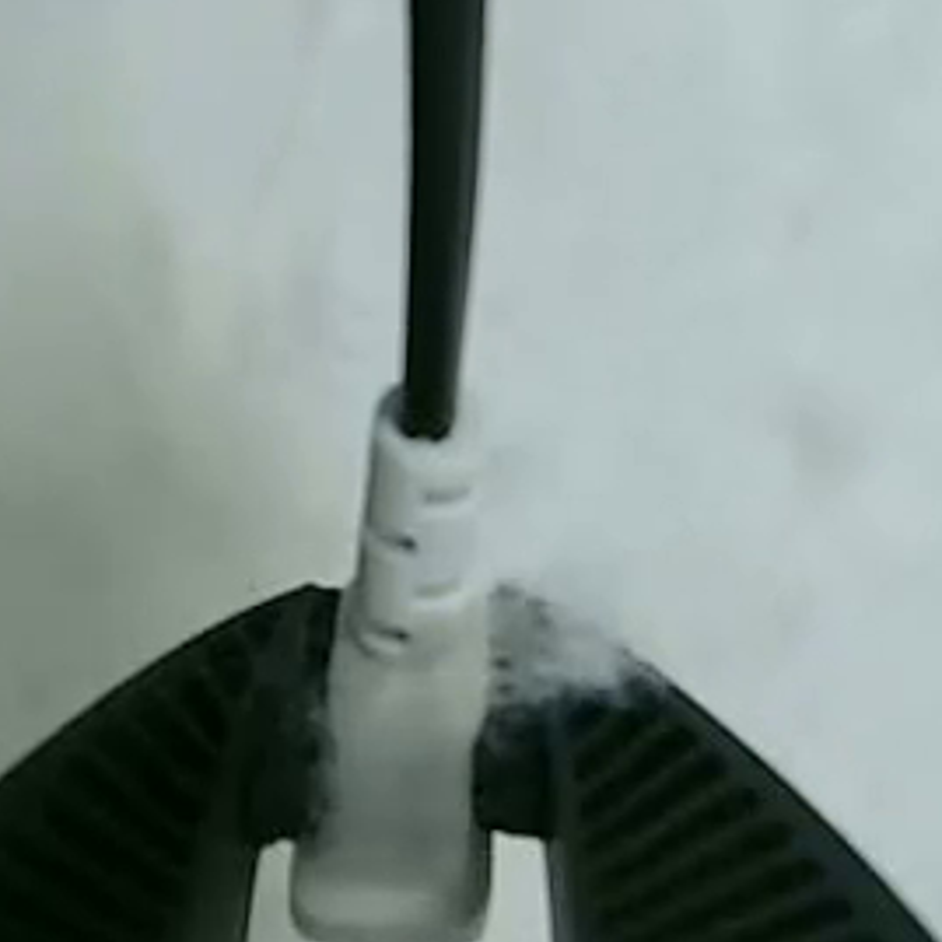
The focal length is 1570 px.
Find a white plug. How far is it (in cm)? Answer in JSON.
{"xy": [397, 859], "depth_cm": 12.4}
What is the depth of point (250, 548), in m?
0.167
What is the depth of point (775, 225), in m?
0.168
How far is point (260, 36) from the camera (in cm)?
17.2
